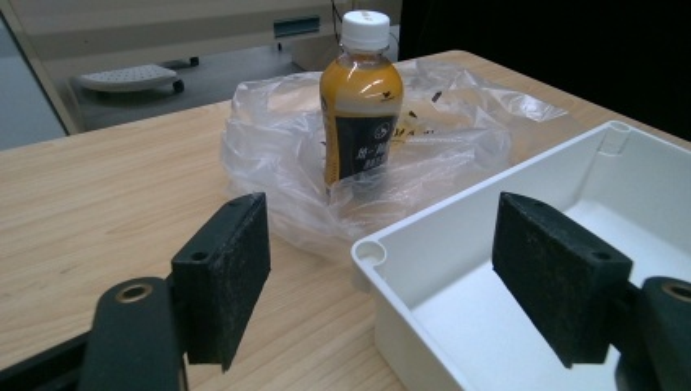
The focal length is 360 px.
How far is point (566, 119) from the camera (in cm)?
32.8
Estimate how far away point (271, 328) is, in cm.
23.7
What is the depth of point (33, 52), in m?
1.061
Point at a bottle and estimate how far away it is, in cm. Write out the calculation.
Position in the image: (359, 106)
Edges: (320, 99), (403, 94)
Span in pixels = sqrt((403 - 320)^2 + (99 - 94)^2) = 83 px
Real span: about 5.6 cm
Depth = focal length * real span / span in pixels = 360 * 5.6 / 83 = 24.3 cm
